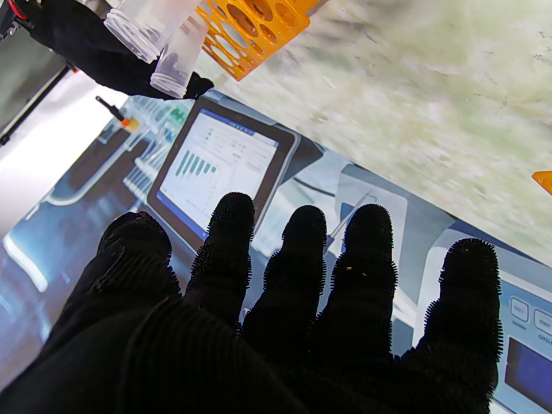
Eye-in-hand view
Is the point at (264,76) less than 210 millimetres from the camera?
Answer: no
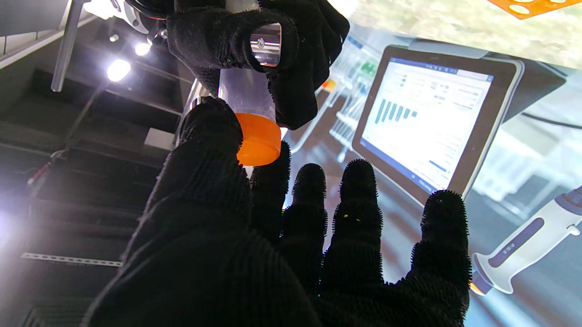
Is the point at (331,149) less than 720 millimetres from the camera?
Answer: no
